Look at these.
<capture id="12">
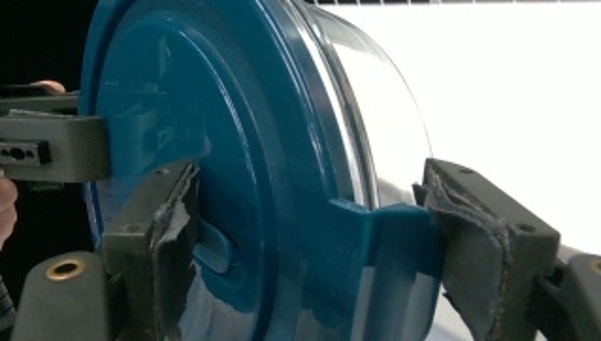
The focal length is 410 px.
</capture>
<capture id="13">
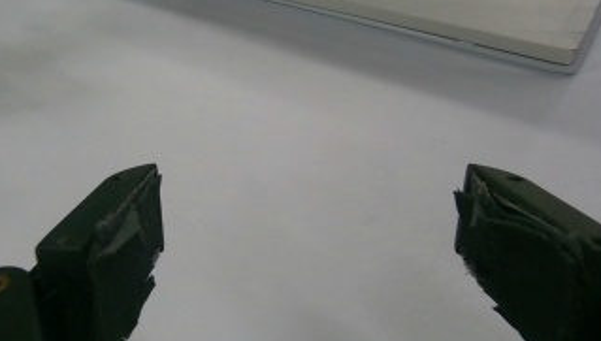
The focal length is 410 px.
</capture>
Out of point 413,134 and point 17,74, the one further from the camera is point 17,74.
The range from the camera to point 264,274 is 19 cm.
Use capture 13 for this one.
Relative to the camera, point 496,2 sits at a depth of 26 cm.
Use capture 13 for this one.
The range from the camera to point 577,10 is 24 cm.
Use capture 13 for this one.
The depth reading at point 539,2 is 25 cm.
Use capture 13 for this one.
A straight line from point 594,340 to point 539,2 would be 24 cm long.
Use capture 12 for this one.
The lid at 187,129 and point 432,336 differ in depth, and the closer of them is the lid at 187,129.
